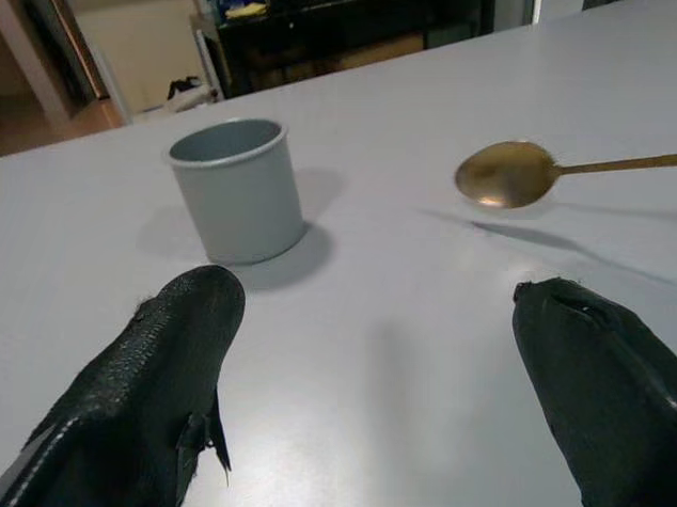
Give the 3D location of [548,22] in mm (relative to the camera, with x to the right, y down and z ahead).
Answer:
(389, -428, 797)

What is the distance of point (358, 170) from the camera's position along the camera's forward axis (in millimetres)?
406

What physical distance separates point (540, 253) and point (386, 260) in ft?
0.322

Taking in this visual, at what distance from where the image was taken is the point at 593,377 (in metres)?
0.072

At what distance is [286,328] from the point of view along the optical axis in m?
0.254

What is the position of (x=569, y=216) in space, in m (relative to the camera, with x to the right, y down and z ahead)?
(0.160, -0.026, 0.298)

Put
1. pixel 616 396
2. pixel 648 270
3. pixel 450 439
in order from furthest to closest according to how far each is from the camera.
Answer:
pixel 648 270 > pixel 450 439 > pixel 616 396

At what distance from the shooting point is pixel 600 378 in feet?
0.230

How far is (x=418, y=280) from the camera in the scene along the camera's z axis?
0.888ft

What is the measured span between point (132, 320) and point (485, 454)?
0.514 feet

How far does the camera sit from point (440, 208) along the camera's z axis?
33.1 centimetres

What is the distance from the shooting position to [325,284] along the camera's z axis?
11.08 inches

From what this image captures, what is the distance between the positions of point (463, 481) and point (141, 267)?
26.8cm

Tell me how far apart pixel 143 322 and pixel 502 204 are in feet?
0.762

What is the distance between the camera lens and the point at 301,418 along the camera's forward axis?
20.3cm

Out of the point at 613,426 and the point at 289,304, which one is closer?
the point at 613,426

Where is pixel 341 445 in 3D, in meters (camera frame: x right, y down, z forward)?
(0.001, 0.084, 0.189)

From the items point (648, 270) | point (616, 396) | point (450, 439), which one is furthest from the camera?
point (648, 270)

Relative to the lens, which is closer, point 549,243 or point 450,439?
point 450,439

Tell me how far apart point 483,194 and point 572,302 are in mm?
193

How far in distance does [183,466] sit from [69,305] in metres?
0.282

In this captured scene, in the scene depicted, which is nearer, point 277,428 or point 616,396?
point 616,396

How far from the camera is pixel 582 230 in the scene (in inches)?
11.21
